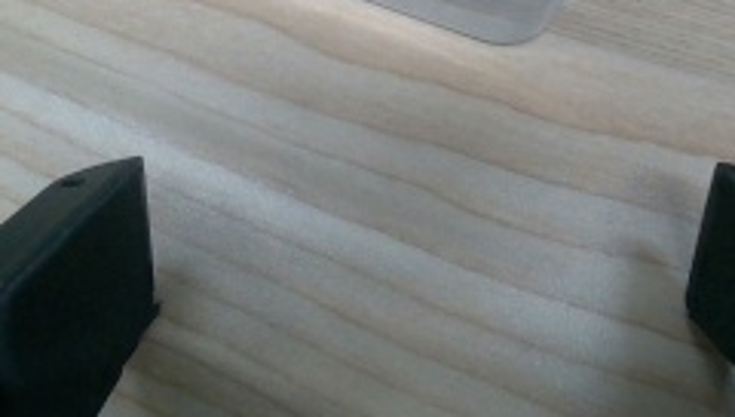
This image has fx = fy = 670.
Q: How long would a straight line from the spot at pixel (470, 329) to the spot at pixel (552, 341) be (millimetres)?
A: 12 millimetres
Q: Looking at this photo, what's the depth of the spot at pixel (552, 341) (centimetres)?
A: 10.1 centimetres
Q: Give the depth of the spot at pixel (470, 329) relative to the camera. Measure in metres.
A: 0.102 metres
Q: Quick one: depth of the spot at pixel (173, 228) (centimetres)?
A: 10.8 centimetres
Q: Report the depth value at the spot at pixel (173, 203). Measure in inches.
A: 4.3 inches
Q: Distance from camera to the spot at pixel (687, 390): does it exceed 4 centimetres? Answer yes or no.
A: yes
